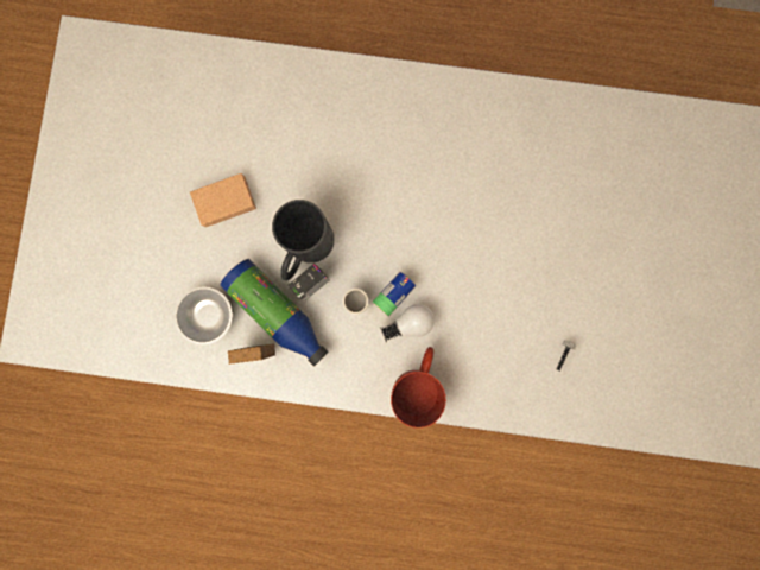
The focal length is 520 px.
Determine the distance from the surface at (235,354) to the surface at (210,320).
117 millimeters

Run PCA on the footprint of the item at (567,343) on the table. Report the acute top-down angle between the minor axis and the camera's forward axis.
64 deg

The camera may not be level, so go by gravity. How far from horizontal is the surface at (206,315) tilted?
0 deg

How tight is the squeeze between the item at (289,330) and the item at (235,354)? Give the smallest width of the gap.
8 millimeters

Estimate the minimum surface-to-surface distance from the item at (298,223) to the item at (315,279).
6 millimeters

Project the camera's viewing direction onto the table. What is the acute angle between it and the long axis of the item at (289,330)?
41 deg

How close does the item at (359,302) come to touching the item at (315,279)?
34 millimeters

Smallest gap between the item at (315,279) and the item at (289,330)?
13 millimeters

